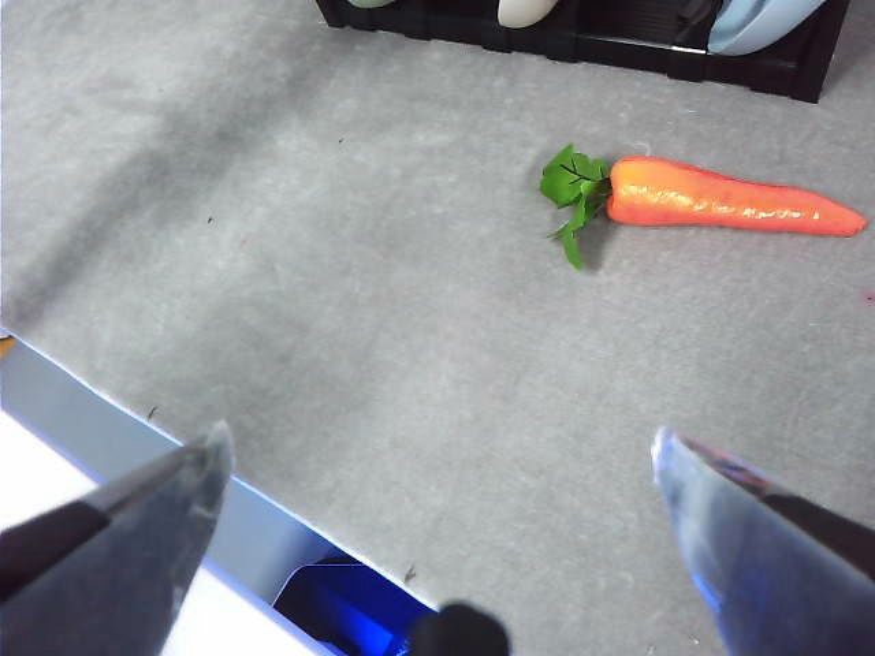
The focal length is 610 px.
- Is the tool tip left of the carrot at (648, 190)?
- yes
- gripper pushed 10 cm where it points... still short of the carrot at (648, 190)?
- yes
